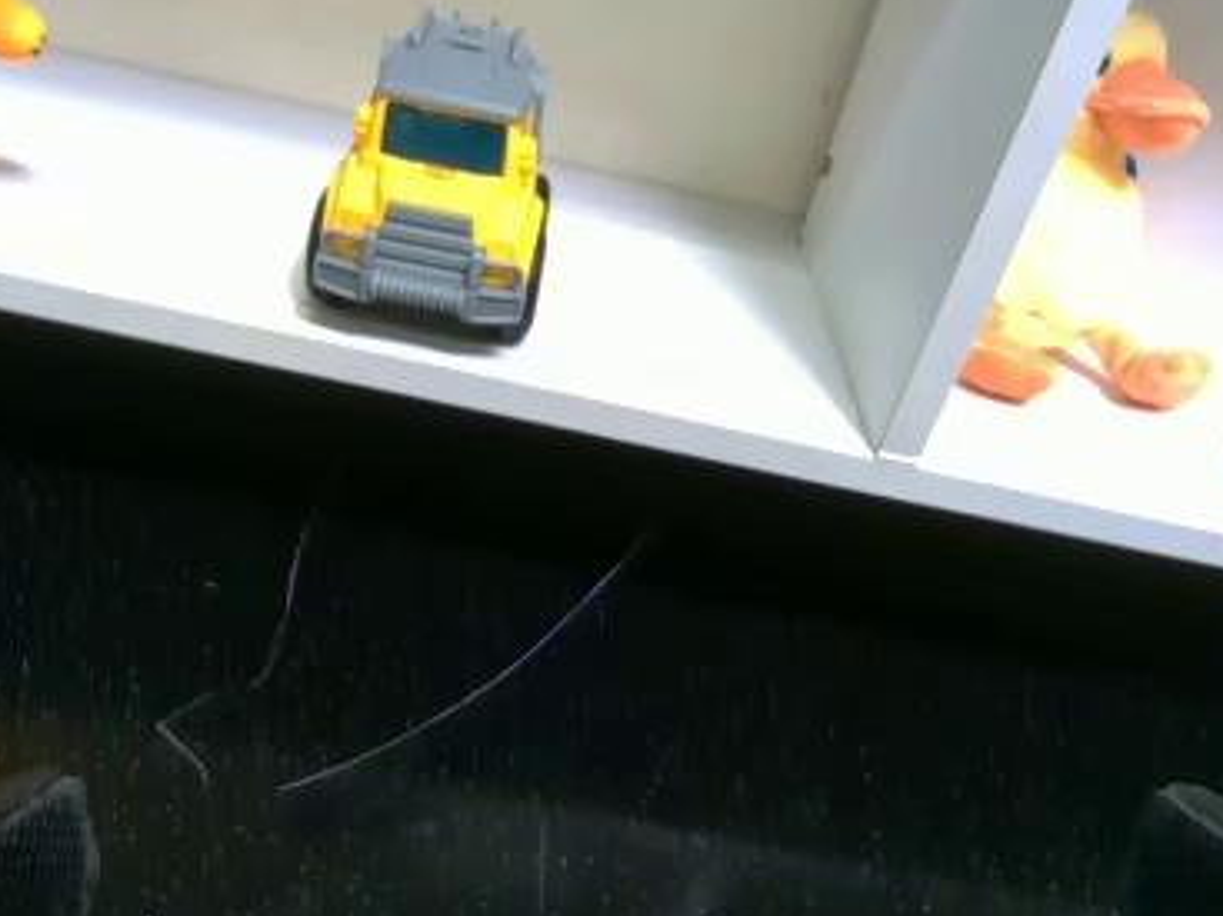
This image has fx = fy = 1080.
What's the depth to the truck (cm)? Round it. Its depth is about 27cm.
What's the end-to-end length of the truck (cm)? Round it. Best guess, 8cm.
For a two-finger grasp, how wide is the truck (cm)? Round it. About 5cm across.
